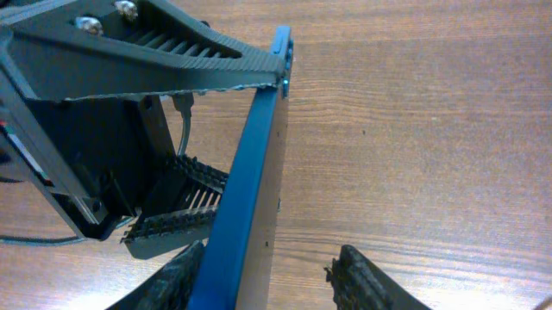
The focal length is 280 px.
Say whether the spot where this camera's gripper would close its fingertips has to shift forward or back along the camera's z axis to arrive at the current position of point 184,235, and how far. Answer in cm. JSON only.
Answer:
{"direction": "forward", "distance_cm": 5.0}

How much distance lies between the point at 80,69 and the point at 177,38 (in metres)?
0.036

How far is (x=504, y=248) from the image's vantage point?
0.949ft

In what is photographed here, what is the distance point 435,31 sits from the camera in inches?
13.49

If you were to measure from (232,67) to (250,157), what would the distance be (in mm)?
32

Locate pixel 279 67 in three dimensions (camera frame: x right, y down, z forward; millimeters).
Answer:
(2, -30, 96)

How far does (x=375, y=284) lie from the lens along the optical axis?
6.5 centimetres

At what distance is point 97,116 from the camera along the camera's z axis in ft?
0.384

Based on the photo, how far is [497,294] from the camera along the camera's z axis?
283 millimetres

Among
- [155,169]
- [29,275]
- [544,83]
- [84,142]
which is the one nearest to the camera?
[84,142]

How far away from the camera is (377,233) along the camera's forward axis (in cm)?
31.0

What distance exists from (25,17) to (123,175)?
8.4 centimetres

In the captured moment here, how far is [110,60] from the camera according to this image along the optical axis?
0.265 ft

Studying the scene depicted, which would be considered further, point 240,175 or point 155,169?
point 155,169

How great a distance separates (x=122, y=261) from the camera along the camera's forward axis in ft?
1.136

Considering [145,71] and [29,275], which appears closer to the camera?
[145,71]

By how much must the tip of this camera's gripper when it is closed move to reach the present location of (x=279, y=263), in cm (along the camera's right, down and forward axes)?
(0.7, 9.0, 22.3)

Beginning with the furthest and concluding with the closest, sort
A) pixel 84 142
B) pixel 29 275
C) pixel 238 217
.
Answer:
1. pixel 29 275
2. pixel 84 142
3. pixel 238 217

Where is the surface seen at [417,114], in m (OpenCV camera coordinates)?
(0.170, -0.047, 0.328)

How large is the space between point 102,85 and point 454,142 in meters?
0.346

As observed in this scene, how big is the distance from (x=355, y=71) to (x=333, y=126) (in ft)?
0.248

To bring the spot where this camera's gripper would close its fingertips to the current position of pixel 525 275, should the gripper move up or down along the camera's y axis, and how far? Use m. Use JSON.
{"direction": "down", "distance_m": 0.089}

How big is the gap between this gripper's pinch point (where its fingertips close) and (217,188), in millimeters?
81

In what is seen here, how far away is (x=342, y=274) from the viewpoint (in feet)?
0.291

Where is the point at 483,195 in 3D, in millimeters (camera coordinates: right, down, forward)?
(228, 45, 301)

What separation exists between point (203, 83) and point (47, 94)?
4.7 cm

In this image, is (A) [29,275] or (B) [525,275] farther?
(A) [29,275]
